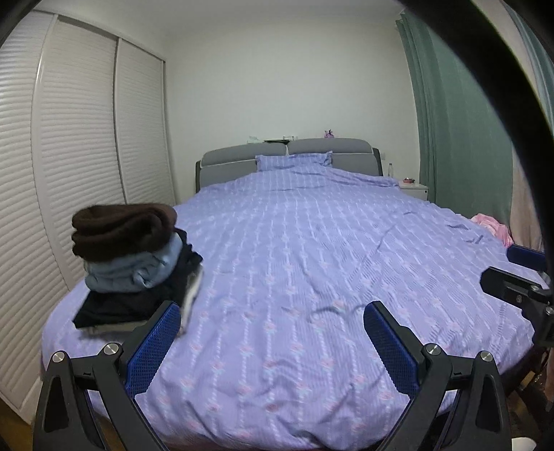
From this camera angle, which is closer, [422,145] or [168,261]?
[168,261]

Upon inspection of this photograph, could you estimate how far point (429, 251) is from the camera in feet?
2.137

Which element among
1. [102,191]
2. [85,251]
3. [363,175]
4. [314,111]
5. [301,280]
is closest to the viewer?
[85,251]

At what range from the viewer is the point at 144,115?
180.9cm

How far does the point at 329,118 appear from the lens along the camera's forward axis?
2.172 m

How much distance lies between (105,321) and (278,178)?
5.013 feet

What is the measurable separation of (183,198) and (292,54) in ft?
7.134

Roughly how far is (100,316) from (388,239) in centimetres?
95.1

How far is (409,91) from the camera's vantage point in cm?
188.3

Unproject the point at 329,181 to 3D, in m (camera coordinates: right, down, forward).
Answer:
(0.408, -0.343, 1.685)

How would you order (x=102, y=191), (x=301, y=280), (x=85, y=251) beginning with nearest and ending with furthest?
(x=85, y=251)
(x=301, y=280)
(x=102, y=191)

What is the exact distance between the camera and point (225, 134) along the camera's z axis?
2.307 m

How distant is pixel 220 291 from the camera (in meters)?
0.577

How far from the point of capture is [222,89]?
2135mm

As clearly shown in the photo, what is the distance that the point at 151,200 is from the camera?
2032mm

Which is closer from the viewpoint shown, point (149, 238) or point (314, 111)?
point (149, 238)

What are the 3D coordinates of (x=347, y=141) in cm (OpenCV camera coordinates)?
(71.2, -85.8, 206.6)

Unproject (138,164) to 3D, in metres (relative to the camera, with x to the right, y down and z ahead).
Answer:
(-1.334, -0.617, 1.797)

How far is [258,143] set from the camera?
217.2 cm

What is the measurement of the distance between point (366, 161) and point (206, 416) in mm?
2218

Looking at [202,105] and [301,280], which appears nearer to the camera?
[301,280]

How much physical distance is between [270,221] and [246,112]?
174.2cm

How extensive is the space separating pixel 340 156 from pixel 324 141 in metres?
0.230
